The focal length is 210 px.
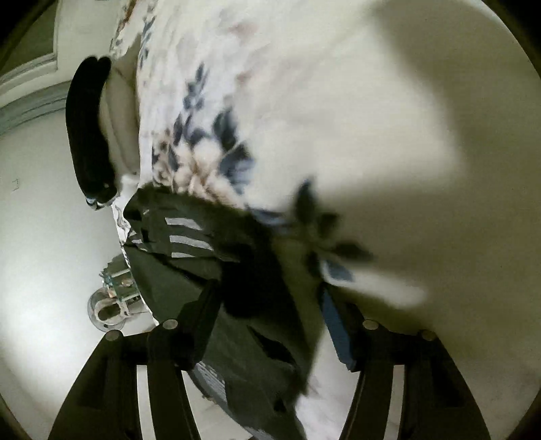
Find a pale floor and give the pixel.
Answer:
(51,254)

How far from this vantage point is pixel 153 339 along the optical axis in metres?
0.064

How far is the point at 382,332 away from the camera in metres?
0.070

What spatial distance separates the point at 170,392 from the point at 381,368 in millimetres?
69

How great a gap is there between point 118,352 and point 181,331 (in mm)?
30

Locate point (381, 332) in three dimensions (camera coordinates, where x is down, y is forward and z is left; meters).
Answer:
(0.044, 0.070, -0.049)

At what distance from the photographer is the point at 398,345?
2.54 inches

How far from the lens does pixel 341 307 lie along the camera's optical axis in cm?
9.5

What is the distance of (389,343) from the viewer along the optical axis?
63mm

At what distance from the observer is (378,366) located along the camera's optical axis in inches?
2.08

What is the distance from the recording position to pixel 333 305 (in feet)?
0.320

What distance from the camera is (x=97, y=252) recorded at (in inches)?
54.98

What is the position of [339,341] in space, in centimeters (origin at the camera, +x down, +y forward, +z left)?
(5.2, 8.1, -3.3)
